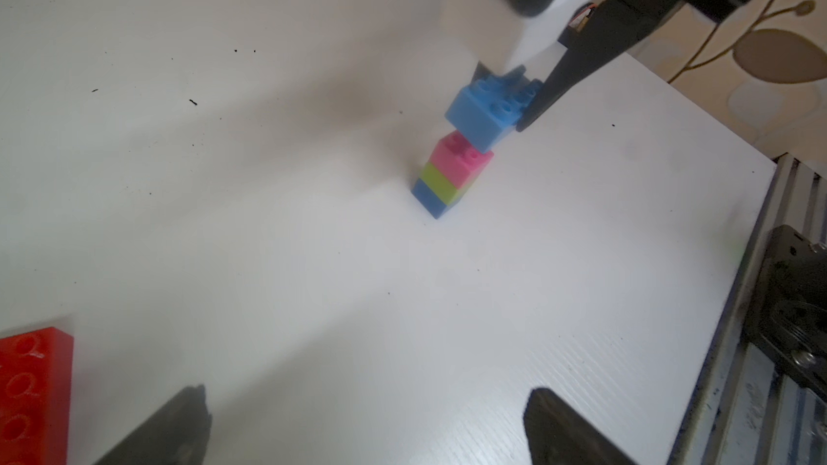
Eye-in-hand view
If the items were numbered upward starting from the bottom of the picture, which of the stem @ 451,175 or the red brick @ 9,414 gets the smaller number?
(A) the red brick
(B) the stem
A
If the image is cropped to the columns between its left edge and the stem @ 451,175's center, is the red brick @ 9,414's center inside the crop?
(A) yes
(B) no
A
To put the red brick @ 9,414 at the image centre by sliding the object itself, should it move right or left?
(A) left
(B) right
B
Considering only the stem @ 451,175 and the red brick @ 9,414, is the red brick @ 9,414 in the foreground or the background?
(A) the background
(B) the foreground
B
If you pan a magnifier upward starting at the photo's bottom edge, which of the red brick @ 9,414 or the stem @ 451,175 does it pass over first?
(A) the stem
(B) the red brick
B
